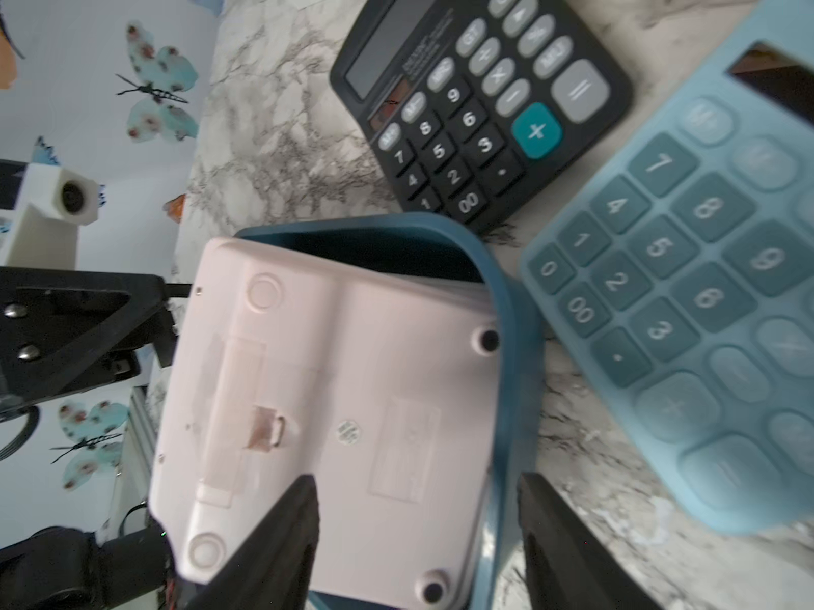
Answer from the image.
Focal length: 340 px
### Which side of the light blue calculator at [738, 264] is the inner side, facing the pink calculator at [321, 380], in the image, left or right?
left

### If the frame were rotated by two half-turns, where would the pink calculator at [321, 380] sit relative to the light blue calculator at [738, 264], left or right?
left

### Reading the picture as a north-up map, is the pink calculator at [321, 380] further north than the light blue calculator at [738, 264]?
no

